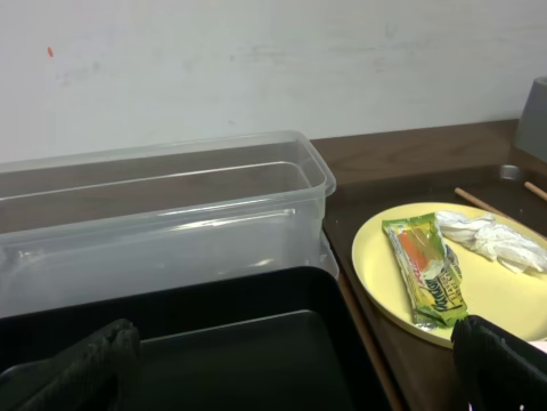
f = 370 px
Would the snack wrapper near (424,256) mostly fit inside a crop of the image's left half? Format: JSON
Answer: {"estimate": "no"}
If the snack wrapper slid a bit rightward in the camera's view, would the room between it and the gripper become larger or smaller? Format: JSON
Answer: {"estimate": "larger"}
